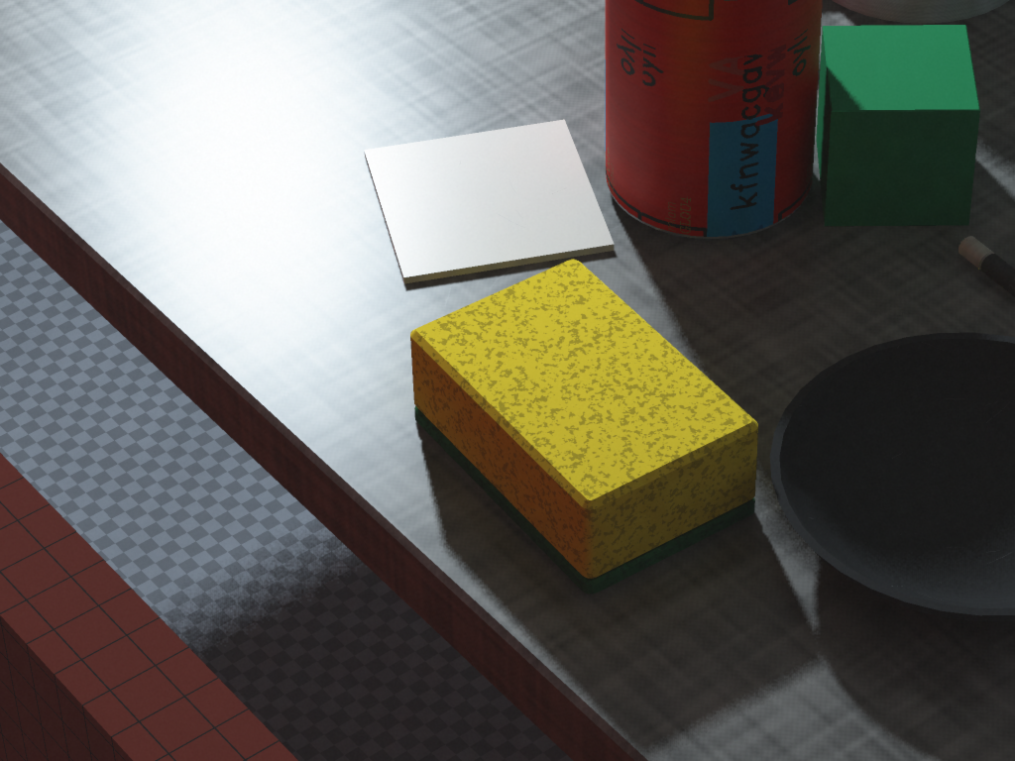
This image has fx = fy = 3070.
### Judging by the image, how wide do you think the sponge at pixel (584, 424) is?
I'd put it at 3.0 inches.

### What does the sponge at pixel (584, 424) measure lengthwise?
I'd guess 4.3 inches.

